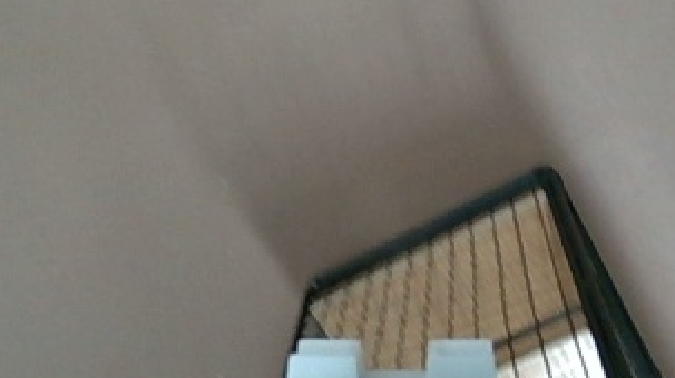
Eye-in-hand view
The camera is 18 inches above the work surface.
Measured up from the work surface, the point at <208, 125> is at 0 inches.
